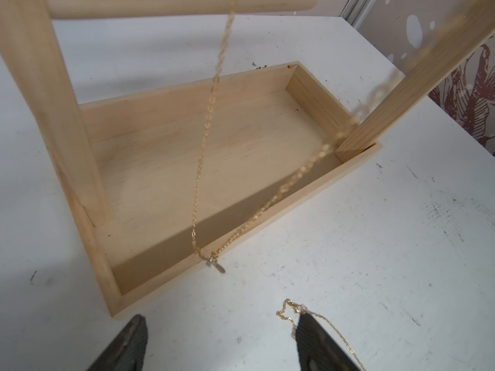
> Q: Based on the wrist camera image, which vertical direction must the end effector shift to point directly at the wooden rod seen at (487, 14)?
up
> Where does the pale natural-wood jewelry display stand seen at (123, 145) sit, left or right, with respect to the gripper?
left
> left or right of the gripper, the wooden rod seen at (487, 14)?
right
> To aim straight at the pale natural-wood jewelry display stand, how far up or down in the tool frame should the gripper travel? I need it in cm.
up by 3.1 cm
> Is the wooden rod seen at (487, 14) still farther away than 18 cm along the line the tool tip is pointing?
no
